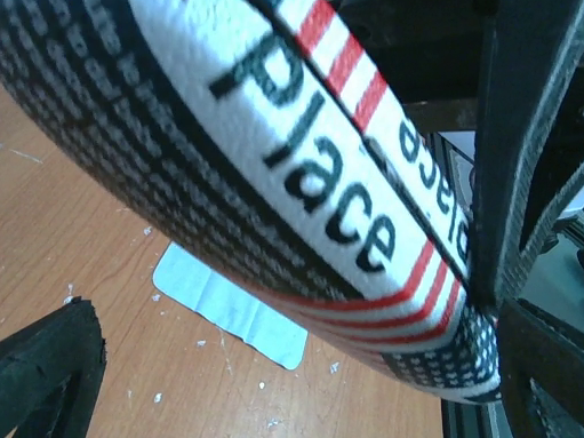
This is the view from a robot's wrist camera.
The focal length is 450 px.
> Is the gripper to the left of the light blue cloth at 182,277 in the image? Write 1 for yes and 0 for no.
0
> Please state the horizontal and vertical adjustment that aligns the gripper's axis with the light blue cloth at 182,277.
It's 8.8 cm left and 15.3 cm down.
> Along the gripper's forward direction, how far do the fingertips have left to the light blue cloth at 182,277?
The light blue cloth at 182,277: 20.6 cm.
